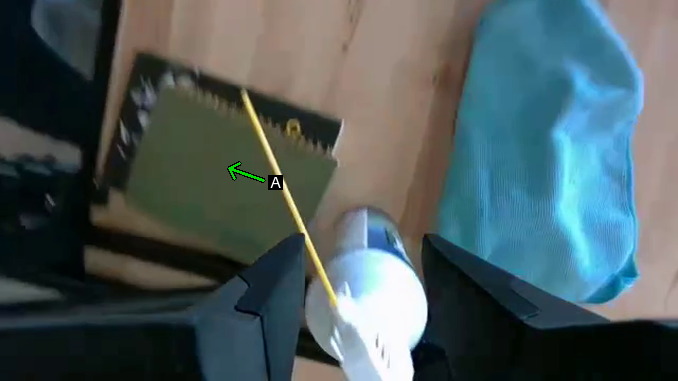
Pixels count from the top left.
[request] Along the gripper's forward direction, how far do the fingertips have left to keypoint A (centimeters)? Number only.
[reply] 20.9
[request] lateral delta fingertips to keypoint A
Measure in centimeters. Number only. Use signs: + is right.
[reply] -11.2
